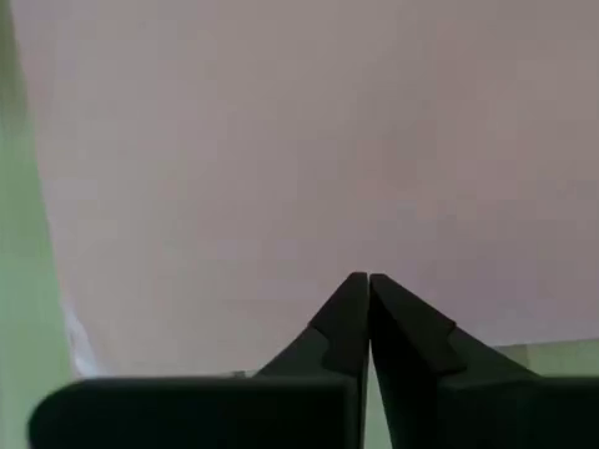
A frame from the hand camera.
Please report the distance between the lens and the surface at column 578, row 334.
Around 10 centimeters.
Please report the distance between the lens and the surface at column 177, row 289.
Around 15 centimeters.
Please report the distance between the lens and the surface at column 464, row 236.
Around 11 centimeters.
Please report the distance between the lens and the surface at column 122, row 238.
Around 16 centimeters.
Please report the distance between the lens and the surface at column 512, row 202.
Around 11 centimeters.
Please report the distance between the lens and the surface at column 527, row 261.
Around 11 centimeters.
